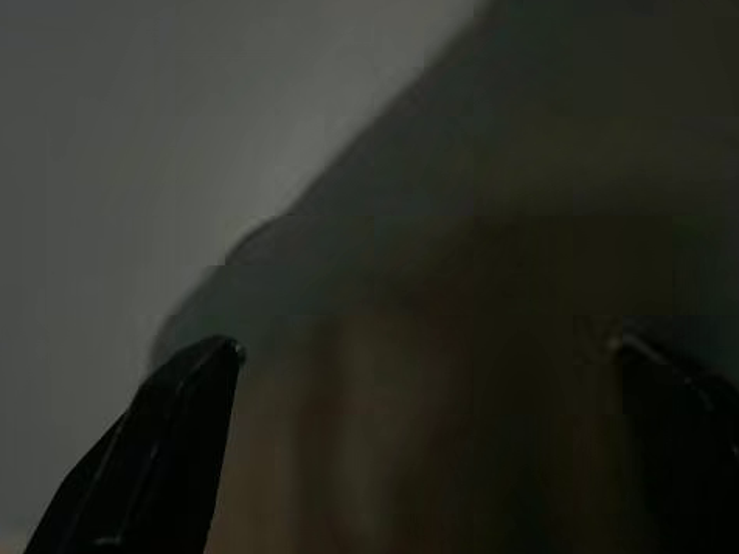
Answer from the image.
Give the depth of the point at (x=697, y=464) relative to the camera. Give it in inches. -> 3.2 in
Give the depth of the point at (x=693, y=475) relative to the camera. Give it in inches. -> 3.3 in
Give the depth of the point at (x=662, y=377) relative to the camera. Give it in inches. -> 3.7 in
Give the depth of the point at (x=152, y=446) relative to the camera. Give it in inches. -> 3.0 in
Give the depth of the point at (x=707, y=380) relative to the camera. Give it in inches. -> 3.4 in
